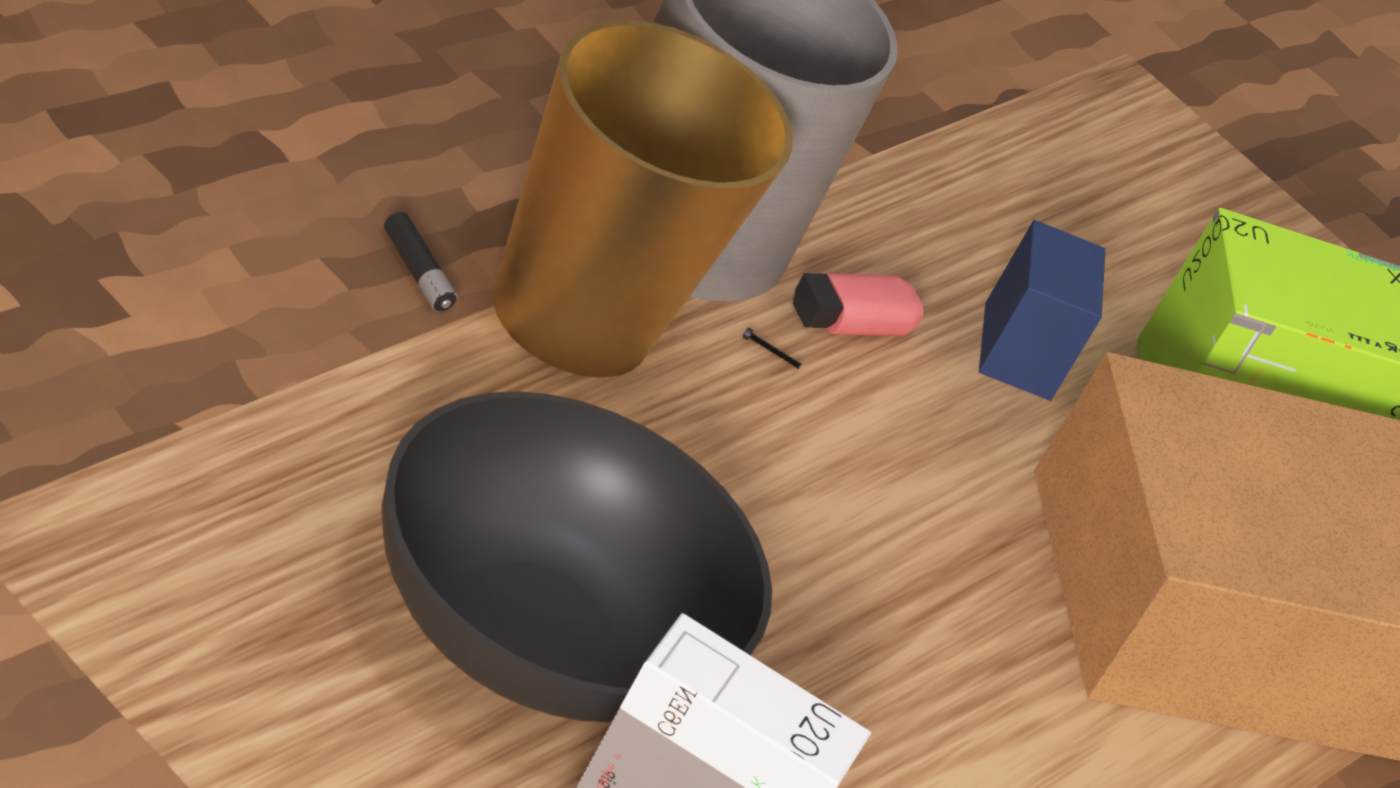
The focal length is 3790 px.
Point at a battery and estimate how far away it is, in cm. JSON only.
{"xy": [420, 261], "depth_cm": 141.1}
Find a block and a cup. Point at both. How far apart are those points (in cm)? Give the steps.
Block: at (1042, 310), depth ≈ 148.5 cm
Cup: at (621, 213), depth ≈ 135.1 cm
Difference in the image plane ≈ 16.5 cm
Depth difference = 148.5 − 135.1 = 13.4 cm
Distance = √(difference in the image plane² + depth difference²) = √(16.5² + 13.4²) = 21.3 cm
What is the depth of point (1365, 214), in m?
1.71
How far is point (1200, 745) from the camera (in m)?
1.40
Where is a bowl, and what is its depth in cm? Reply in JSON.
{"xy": [563, 548], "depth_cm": 133.2}
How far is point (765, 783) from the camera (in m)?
1.19
